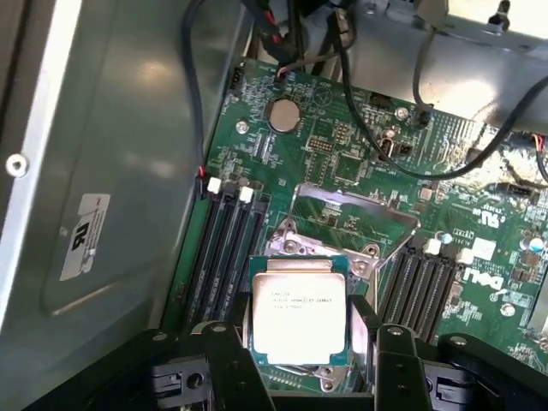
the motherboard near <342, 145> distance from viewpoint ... 21.7 cm
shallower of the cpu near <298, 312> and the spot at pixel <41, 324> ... the spot at pixel <41, 324>
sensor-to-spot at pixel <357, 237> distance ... 21.9 cm
